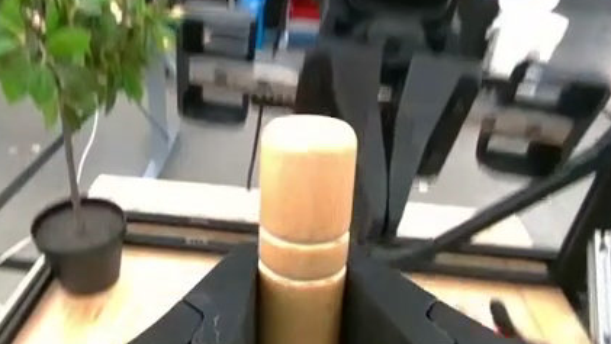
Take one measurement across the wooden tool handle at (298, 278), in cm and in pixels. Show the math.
Physical span ≈ 1.6 cm
Edges: (259, 277), (345, 281)
Apparent span = sqrt((345 - 259)^2 + (281 - 277)^2) = 86 px
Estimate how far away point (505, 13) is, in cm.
352.2
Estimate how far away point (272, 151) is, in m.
0.080
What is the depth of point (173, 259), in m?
0.708
